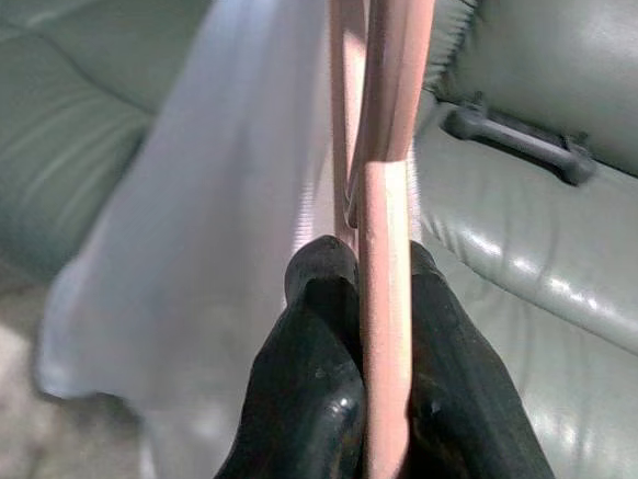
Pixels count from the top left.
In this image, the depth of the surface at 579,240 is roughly 551 mm.
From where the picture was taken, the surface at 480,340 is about 63 mm away.
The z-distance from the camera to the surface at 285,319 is 67 mm.
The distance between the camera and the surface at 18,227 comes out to 450 mm.
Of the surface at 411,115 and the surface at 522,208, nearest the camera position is the surface at 411,115.
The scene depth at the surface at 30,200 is 446 mm.
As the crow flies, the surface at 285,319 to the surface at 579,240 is 586 mm.
